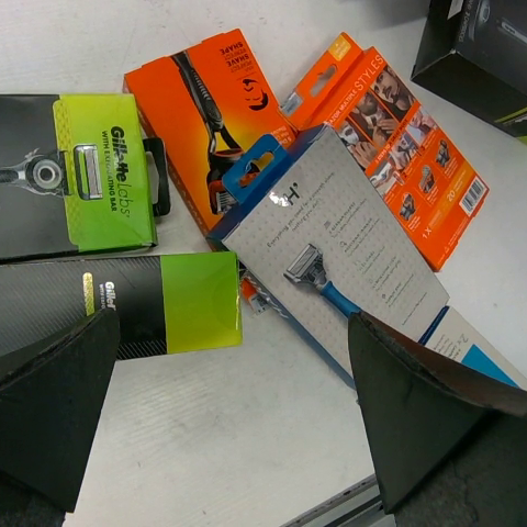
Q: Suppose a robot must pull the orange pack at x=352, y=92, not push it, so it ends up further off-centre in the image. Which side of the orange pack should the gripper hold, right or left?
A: right
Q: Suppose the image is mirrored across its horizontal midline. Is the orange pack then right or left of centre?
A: right
